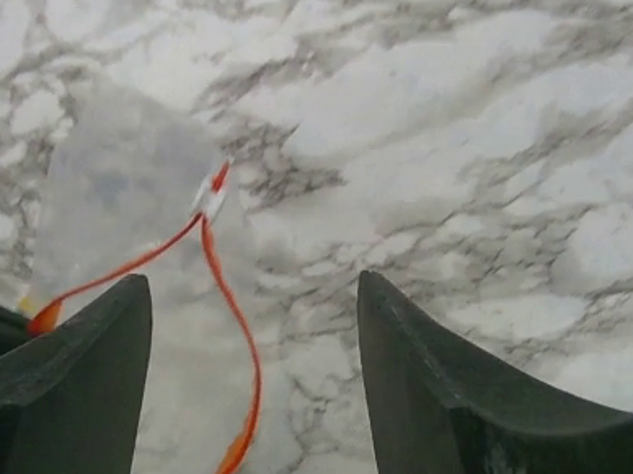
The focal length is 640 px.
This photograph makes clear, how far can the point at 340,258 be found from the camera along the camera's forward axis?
42.1 centimetres

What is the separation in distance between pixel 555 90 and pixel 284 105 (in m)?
0.181

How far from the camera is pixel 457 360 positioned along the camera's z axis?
9.5 cm

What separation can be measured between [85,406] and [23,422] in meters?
0.024

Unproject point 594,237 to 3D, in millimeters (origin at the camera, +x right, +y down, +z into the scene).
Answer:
(158, 0, 374)

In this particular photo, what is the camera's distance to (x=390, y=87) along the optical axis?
0.435 metres

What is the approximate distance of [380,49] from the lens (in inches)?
17.49

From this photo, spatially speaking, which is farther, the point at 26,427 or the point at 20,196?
the point at 20,196

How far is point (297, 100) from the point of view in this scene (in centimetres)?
45.7

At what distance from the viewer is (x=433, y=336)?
0.105 m

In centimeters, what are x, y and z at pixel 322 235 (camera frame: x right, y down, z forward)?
(0.3, -0.1, 42.9)

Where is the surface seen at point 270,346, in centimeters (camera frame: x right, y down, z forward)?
(-3.1, 7.1, 42.4)

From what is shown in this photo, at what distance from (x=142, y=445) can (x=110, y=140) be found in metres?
0.235

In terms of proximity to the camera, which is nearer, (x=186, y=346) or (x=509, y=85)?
(x=509, y=85)

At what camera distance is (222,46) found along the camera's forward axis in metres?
0.489

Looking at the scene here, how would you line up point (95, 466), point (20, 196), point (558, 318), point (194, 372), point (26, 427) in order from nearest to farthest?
point (26, 427), point (95, 466), point (558, 318), point (194, 372), point (20, 196)

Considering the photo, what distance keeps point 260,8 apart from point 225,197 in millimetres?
152

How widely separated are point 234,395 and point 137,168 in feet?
0.623

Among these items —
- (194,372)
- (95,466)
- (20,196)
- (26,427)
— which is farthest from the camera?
(20,196)

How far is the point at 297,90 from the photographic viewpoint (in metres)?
0.458

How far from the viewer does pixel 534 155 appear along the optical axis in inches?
15.56

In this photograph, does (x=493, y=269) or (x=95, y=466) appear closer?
(x=95, y=466)

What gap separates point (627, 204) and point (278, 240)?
8.44 inches
